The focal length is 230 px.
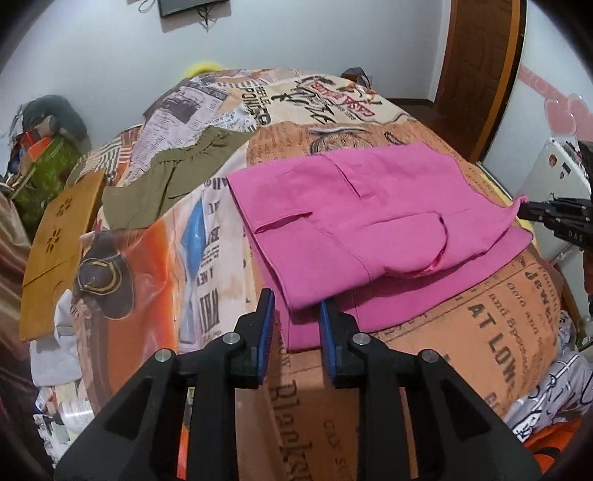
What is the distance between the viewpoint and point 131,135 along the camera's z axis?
2.192 feet

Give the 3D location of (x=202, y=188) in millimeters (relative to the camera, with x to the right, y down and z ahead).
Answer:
(-148, -78, 328)

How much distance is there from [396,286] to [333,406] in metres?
0.08

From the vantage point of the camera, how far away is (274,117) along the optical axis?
1.252 ft

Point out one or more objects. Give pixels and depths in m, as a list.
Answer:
- bed [482,333]: 0.099 m
- pink pants [370,222]: 0.166 m

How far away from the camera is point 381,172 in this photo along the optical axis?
231 mm

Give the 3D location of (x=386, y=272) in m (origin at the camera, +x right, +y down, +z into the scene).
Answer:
(0.050, 0.019, 0.120)

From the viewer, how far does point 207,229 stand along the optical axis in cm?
23.2

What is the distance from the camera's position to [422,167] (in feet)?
0.79

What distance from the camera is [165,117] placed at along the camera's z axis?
497 mm

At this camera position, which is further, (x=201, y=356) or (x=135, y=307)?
(x=135, y=307)

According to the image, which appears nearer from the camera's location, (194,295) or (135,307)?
(194,295)

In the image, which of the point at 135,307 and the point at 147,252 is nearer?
the point at 135,307

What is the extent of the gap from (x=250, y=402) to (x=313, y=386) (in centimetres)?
3.9

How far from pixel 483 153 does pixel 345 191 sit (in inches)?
59.20

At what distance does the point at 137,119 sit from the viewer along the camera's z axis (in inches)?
42.17

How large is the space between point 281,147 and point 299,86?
1.305 feet

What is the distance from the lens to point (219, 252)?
7.50 inches
